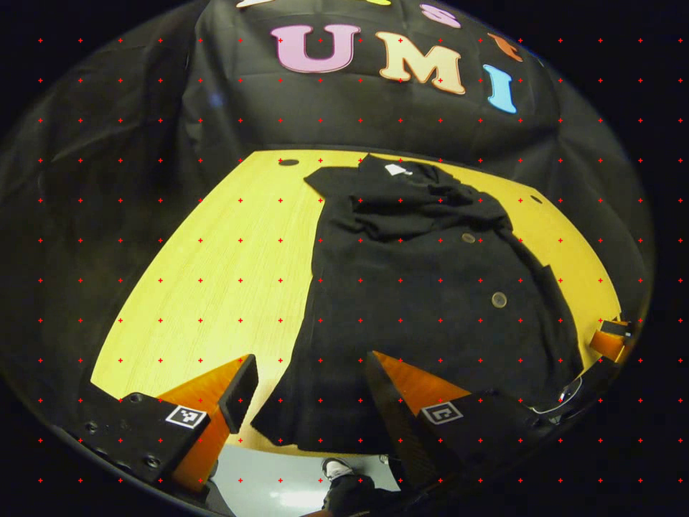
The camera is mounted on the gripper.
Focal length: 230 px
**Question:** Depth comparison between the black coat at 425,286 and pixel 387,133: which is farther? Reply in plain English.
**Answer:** That would be pixel 387,133.

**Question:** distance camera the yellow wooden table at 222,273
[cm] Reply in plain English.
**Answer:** That's 23 cm.

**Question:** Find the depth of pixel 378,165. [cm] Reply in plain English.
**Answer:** Approximately 51 cm.

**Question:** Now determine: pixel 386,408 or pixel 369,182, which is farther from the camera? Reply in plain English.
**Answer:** Pixel 369,182.

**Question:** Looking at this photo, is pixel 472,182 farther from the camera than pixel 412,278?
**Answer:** yes

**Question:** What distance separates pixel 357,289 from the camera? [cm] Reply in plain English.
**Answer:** I'd estimate 23 cm.

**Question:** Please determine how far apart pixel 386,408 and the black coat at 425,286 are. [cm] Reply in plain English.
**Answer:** roughly 17 cm

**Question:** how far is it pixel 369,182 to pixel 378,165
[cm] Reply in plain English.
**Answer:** roughly 12 cm

